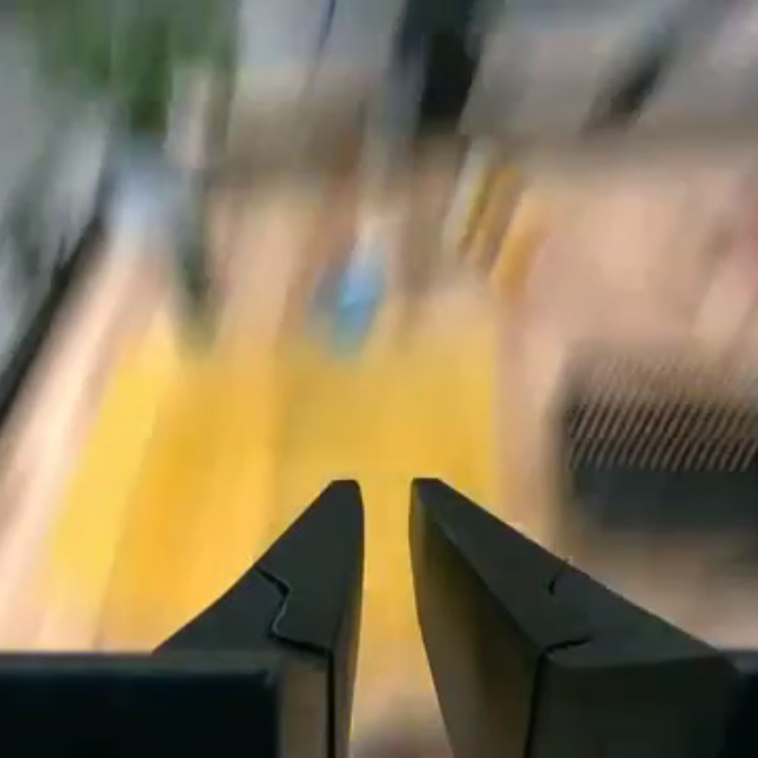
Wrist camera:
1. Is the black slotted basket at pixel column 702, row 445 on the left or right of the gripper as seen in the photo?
right
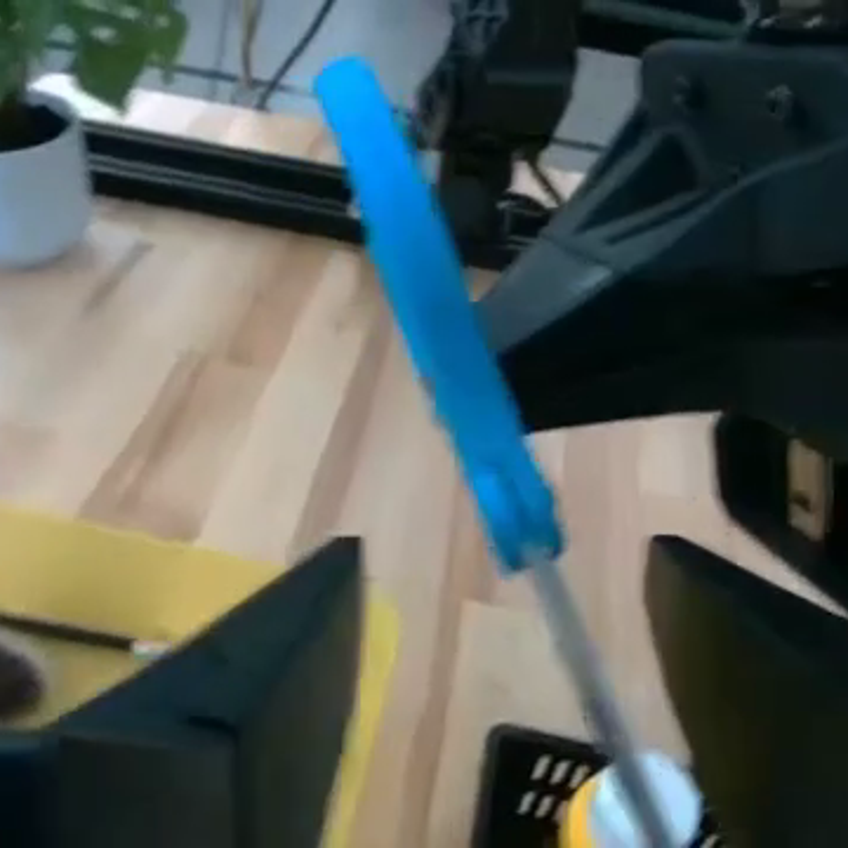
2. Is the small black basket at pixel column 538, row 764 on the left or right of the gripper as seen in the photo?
right
